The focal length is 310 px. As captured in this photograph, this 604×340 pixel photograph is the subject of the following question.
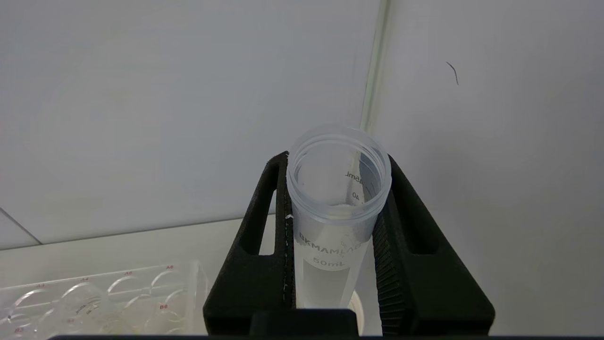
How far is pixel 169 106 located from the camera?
0.281 m

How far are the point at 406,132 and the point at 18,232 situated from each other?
44.7cm

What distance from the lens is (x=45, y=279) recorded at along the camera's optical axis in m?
0.347

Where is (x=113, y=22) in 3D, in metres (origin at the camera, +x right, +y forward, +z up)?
(-0.141, 0.225, 0.112)

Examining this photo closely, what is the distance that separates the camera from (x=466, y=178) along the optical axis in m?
0.191

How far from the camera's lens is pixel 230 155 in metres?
0.337

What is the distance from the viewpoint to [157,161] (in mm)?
323

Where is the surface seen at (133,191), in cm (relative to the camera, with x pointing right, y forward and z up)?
(-19.4, 34.7, -2.0)

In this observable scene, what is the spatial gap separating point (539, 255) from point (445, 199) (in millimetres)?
75

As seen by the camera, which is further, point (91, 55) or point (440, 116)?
point (91, 55)

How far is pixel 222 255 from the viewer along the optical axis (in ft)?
1.214

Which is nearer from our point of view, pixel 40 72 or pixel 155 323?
pixel 40 72

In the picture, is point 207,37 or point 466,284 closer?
point 466,284

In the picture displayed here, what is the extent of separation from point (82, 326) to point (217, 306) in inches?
10.70

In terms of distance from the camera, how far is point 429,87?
0.217 m

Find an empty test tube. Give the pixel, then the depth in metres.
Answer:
(335, 216), 0.125 metres

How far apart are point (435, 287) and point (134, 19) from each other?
260mm

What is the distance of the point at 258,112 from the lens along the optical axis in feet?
1.004
